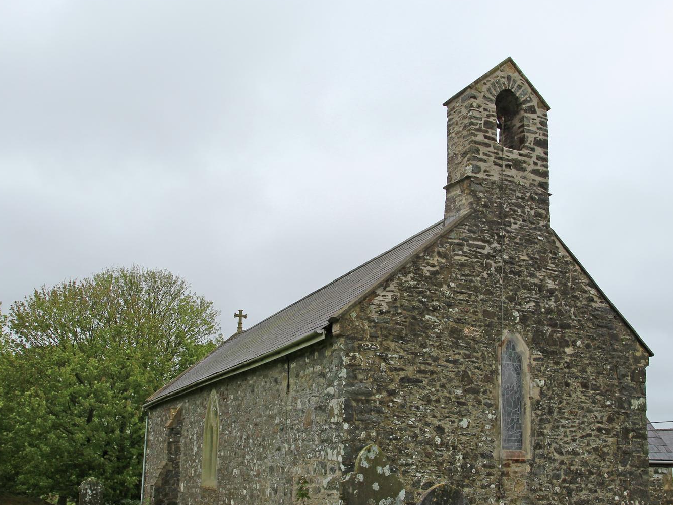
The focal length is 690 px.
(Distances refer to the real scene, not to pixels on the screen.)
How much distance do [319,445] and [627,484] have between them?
6.72 m

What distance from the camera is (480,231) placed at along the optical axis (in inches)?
557

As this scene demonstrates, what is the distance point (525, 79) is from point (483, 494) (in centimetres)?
897

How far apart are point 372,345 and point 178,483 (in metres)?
12.2

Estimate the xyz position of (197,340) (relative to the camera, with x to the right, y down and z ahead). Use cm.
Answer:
(-730, 462, 3634)

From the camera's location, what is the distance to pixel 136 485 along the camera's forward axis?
29.8 m

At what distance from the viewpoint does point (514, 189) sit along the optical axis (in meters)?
14.9

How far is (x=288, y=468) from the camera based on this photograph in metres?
13.7

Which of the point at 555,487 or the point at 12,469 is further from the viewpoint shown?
the point at 12,469

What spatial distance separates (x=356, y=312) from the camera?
40.9 ft

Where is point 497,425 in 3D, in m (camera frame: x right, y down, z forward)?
(3.09, 3.30, 13.21)

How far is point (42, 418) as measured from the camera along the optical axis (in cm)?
2899

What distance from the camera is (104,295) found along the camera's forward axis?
3475 cm

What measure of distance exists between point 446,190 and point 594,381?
5091mm

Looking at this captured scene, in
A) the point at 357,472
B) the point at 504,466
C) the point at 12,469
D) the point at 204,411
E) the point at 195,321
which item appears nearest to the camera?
the point at 357,472

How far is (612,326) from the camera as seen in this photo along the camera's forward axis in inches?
598

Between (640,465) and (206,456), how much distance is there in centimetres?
1115

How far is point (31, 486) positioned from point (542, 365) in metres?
24.0

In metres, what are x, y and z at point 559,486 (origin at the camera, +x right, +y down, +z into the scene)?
(4.38, 4.59, 13.54)

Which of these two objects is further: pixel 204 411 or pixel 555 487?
pixel 204 411

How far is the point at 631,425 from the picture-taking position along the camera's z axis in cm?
1474

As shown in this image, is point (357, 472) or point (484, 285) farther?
point (484, 285)

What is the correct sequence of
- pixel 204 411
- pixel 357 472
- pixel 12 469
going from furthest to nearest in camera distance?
pixel 12 469 → pixel 204 411 → pixel 357 472
